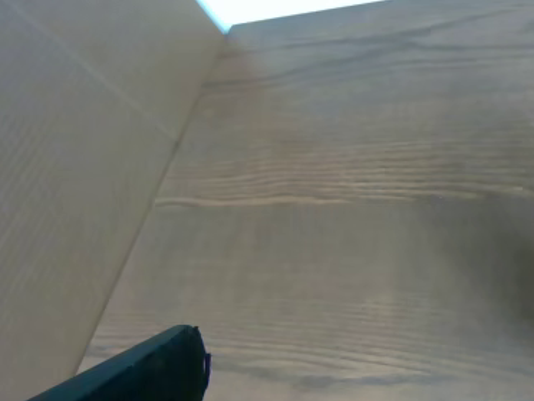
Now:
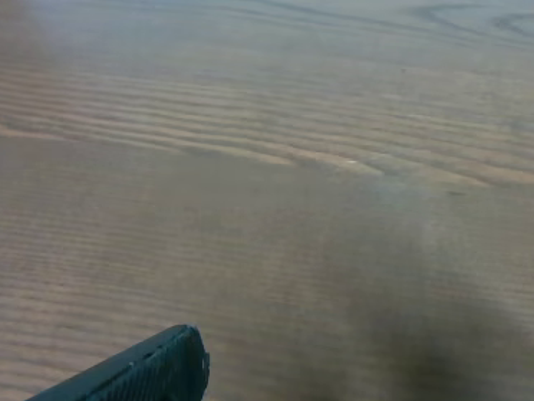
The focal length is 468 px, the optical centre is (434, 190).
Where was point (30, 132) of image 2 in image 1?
[328, 200]
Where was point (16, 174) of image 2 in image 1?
[334, 230]
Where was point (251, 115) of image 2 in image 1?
[445, 161]
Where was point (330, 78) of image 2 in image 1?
[488, 116]
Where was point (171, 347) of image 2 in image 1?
on the gripper
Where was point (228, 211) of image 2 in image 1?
[454, 238]
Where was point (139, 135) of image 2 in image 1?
[385, 191]
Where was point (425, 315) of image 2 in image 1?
out of view
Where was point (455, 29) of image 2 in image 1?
out of view
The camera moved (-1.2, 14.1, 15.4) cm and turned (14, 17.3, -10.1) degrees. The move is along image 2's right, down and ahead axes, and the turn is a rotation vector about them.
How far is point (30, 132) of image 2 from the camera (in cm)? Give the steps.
Match in image 1: (328, 200)
Lens distortion: too large to triangulate
Depth by eye ≈ 31.8 cm
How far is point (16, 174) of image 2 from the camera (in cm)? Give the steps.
Match in image 1: (334, 230)
Lens distortion: too large to triangulate
Depth by eye ≈ 29.2 cm
